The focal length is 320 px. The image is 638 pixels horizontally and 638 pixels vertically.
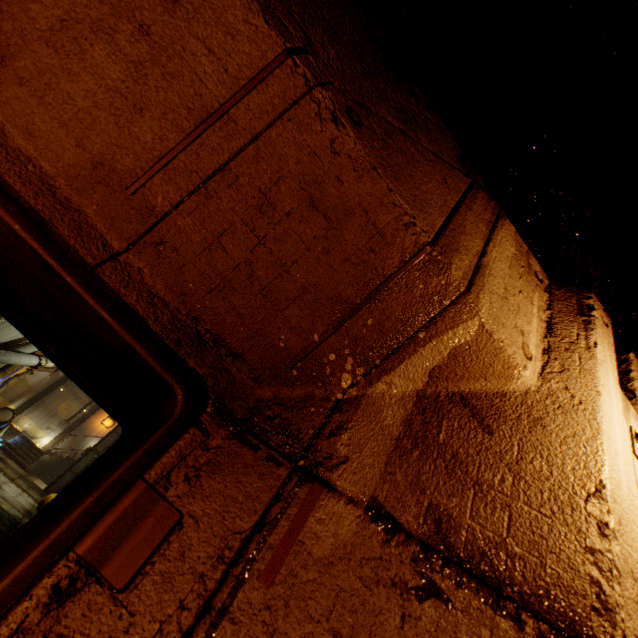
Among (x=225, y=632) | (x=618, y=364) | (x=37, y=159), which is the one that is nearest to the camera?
(x=225, y=632)

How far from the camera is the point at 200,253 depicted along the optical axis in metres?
1.06

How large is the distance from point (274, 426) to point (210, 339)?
14.4 inches

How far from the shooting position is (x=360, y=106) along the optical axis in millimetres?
1152

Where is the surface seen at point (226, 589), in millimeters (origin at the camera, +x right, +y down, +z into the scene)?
(-218, 641, 755)

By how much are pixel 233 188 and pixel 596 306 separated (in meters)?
1.85

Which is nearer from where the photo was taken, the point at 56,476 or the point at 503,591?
the point at 503,591

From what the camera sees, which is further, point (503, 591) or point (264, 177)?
point (264, 177)

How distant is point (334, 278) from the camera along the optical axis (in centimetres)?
111

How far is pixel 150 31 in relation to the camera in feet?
3.14

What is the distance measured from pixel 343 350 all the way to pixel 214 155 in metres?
0.77

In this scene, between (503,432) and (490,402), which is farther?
(490,402)

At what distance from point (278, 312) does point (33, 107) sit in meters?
0.96

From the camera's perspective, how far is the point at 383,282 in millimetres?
1126

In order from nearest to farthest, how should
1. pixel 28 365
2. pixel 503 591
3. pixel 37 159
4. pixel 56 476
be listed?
pixel 503 591 < pixel 37 159 < pixel 28 365 < pixel 56 476

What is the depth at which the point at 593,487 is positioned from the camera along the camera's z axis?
0.98 m

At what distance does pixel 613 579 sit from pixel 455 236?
1.10 m

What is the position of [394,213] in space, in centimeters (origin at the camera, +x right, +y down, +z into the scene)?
(26, -36, 109)

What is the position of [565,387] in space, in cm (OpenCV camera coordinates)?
(96, 27, 125)

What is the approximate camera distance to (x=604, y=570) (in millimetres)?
829

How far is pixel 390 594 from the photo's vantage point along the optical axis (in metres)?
0.77

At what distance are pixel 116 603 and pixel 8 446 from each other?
29.0 metres

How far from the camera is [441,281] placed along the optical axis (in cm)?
114
